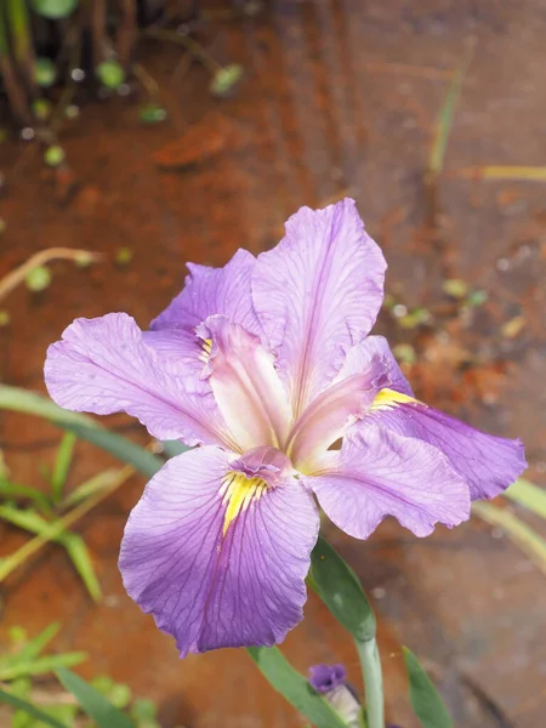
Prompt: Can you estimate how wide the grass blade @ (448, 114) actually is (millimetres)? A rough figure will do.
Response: 6 mm

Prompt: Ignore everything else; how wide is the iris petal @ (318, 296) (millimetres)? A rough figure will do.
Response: 29 mm

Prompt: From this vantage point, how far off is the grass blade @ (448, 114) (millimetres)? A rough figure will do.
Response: 540 mm

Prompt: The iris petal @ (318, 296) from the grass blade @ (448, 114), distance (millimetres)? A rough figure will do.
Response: 277 mm

